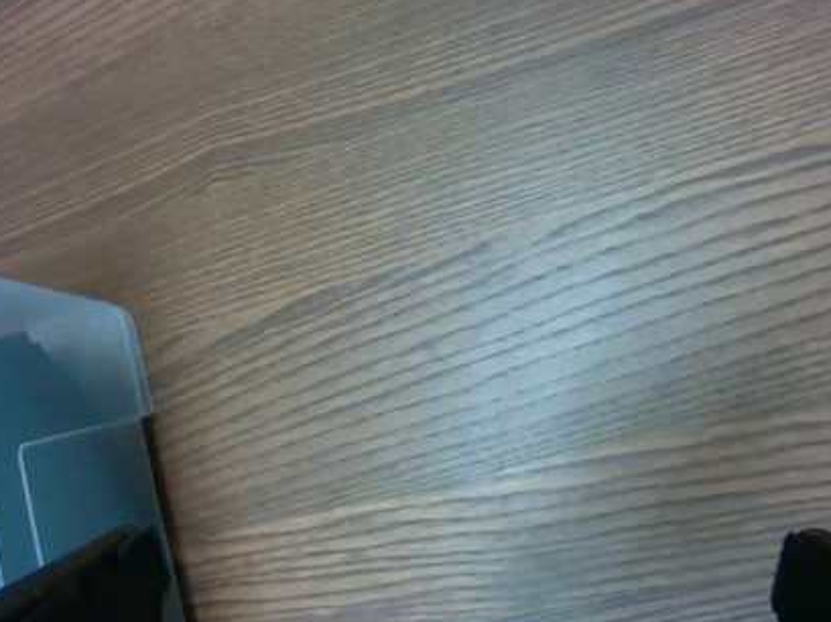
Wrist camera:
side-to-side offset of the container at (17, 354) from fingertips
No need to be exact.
Left 0.21 m.
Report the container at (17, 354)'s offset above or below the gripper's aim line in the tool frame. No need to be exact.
Down 0.07 m.
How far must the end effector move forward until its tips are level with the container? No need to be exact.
Approx. 0.20 m.
